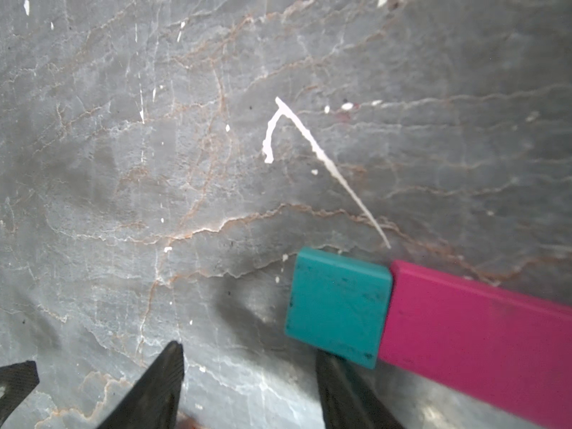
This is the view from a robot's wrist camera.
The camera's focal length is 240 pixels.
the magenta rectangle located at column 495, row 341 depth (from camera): 7.5 cm
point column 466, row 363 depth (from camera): 7.7 cm
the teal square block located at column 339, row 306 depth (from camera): 8.5 cm
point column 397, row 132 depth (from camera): 9.2 cm
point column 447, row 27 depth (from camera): 8.7 cm
